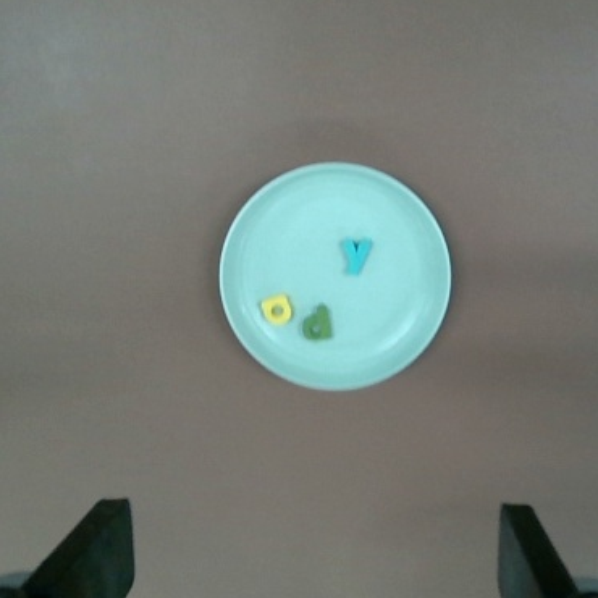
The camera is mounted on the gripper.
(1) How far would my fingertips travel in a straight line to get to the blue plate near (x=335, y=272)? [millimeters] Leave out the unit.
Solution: 403
